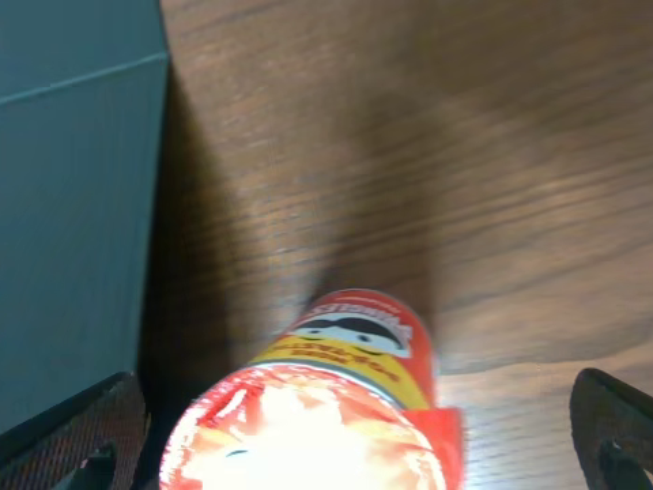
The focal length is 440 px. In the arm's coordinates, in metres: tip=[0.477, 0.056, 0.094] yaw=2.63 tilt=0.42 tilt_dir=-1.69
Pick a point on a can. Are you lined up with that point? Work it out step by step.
Can: at (325, 407)
Where the gripper would land: (353, 396)
Offset right in the image ≈ -0.006 m
Offset up in the image ≈ -0.003 m
Image right, in the arm's axes = (cos(yaw), sin(yaw)) = (cos(2.63), sin(2.63)) = (-0.872, 0.490)
Image up, in the arm's axes = (-sin(yaw), cos(yaw)) = (-0.490, -0.872)
Move = offset right * image right + offset up * image up = -0.006 * (-0.872, 0.490) + (-0.003) * (-0.490, -0.872) = (0.007, 0.000) m
Goal = tip + move = (0.477, 0.056) + (0.007, 0.000) = (0.484, 0.056) m
Distance to move = sqrt(0.007^2 + 0.000^2) = 0.007 m
Lined up (within 0.02 m)? 0.007 < 0.02, so yes
